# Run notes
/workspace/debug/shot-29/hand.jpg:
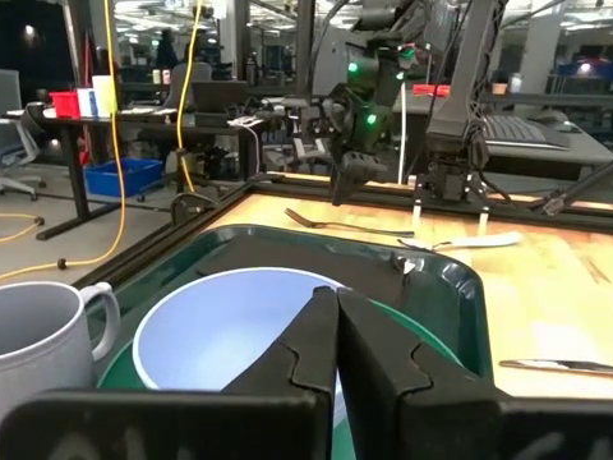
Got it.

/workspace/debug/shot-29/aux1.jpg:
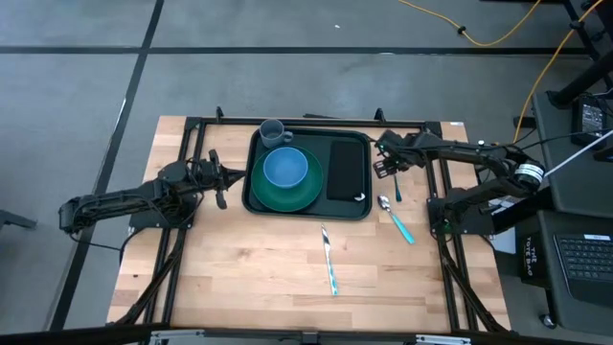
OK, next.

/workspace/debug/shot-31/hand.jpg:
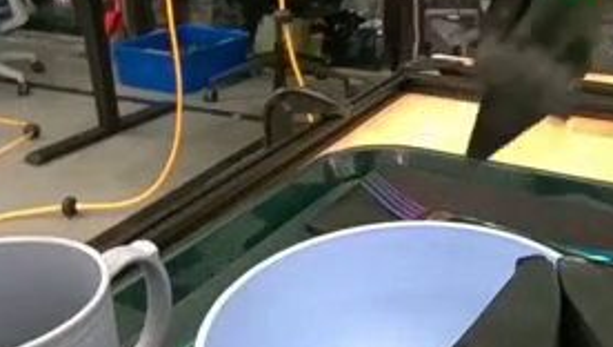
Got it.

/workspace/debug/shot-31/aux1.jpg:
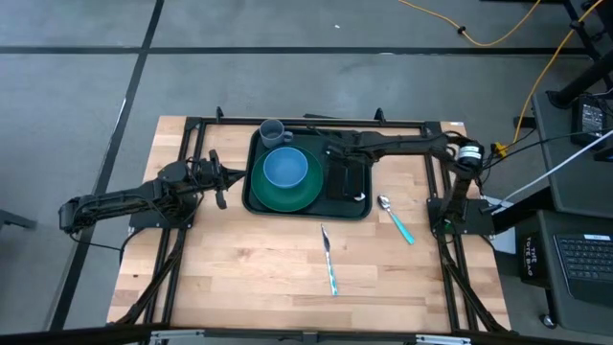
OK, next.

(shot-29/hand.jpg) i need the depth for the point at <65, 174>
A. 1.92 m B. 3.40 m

B

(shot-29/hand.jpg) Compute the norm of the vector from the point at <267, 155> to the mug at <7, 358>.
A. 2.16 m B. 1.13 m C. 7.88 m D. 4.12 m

A

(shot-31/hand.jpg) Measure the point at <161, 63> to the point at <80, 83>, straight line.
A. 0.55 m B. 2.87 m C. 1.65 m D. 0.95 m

A

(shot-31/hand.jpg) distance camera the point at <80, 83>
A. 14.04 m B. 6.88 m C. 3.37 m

C

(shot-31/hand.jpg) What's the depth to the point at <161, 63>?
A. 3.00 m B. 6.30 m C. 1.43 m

A

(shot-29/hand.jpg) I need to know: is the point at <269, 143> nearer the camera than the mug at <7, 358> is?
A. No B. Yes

A

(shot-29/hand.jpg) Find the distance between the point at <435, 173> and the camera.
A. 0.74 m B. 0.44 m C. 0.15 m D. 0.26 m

A

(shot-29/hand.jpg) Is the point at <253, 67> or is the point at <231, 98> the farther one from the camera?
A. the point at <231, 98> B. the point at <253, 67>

B

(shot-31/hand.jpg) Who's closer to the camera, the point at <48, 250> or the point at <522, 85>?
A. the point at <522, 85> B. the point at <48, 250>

B

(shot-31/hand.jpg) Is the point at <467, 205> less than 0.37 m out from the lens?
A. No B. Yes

A

